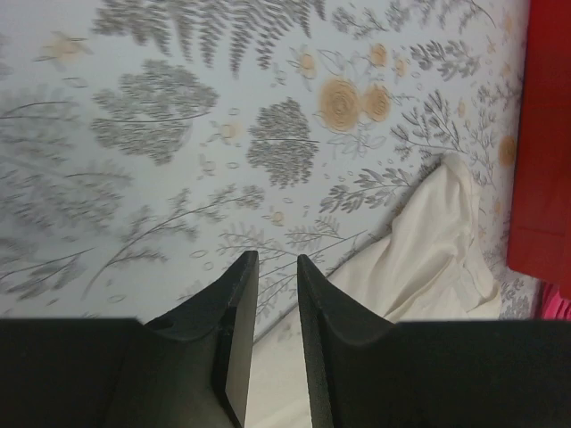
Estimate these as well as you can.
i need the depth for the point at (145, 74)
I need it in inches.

Maybe 7.8 in.

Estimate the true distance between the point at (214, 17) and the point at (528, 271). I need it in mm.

They're about 445 mm apart.

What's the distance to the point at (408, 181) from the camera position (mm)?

328 mm or so.

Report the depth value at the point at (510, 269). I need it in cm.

Its depth is about 46.1 cm.

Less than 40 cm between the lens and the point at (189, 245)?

yep

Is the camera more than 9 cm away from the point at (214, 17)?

yep

